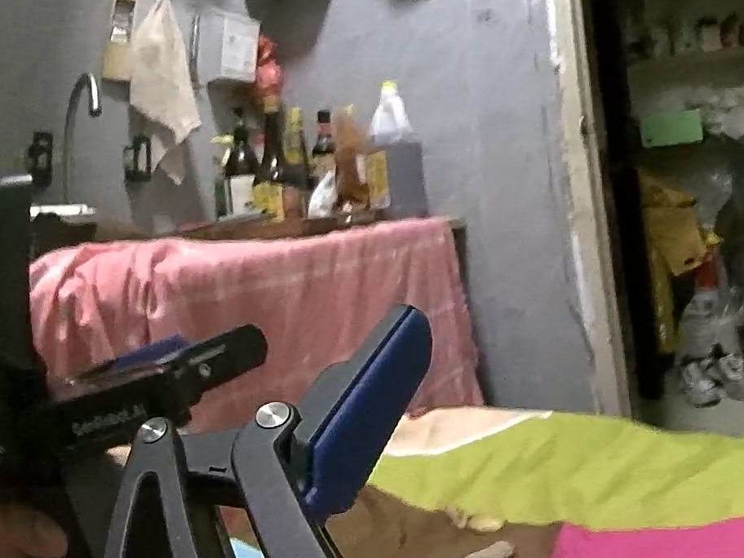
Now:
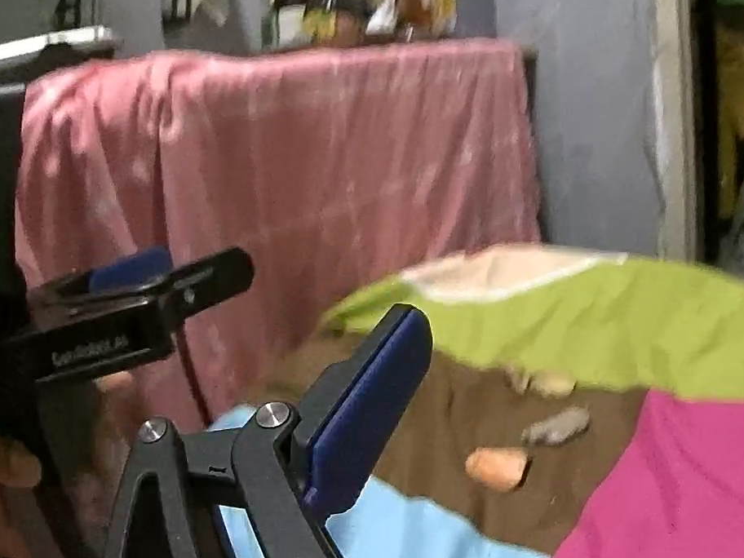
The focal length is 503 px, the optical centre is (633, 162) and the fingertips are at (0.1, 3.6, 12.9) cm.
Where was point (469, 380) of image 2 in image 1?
[418, 522]
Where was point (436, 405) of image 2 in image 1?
[393, 541]
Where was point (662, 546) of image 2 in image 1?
out of view
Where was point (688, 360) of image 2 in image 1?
[598, 499]
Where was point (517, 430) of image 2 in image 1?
out of view
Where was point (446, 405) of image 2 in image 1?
[400, 543]
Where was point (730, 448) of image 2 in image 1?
out of view
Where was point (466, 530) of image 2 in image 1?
out of view
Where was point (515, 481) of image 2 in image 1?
out of view
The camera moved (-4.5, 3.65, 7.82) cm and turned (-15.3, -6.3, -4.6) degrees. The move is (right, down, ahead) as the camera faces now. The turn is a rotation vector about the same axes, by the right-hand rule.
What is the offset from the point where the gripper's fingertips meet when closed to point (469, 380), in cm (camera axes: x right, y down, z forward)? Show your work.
In image 1: (418, 522)
Lens distortion: too large to triangulate
Estimated depth ≈ 32.5 cm
Right of the camera ≈ -11.8 cm
Down from the camera ≈ 15.7 cm
From the fingertips = (right, down, depth) - fingertips = (-11.8, 15.7, 32.5) - (0.1, 3.6, 12.9) = (-11.9, 12.1, 19.6) cm
Between the fingers? no
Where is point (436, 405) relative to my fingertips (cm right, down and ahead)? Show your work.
In image 1: (393, 541)
Lens distortion: too large to triangulate
Estimated depth ≈ 28.6 cm
Right of the camera ≈ -13.0 cm
Down from the camera ≈ 16.0 cm
From the fingertips = (right, down, depth) - fingertips = (-13.0, 16.0, 28.6) - (0.1, 3.6, 12.9) = (-13.1, 12.4, 15.7) cm
Between the fingers? no
